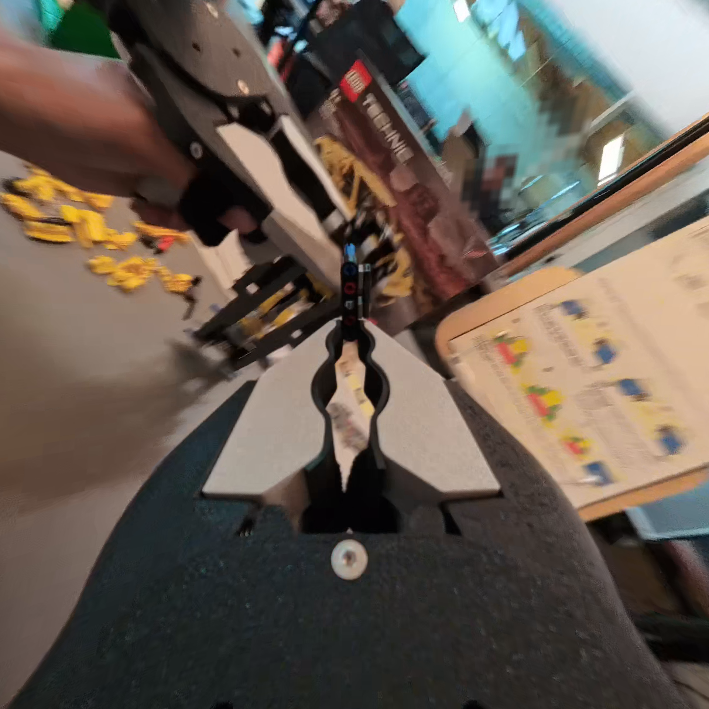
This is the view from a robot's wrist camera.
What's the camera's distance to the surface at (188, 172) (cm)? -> About 15.1 cm
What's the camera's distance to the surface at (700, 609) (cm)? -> About 127.1 cm
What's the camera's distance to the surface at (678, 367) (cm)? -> About 39.9 cm
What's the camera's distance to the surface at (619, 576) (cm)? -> About 269.5 cm
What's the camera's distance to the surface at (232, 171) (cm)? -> About 13.4 cm
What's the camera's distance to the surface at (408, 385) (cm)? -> About 9.3 cm
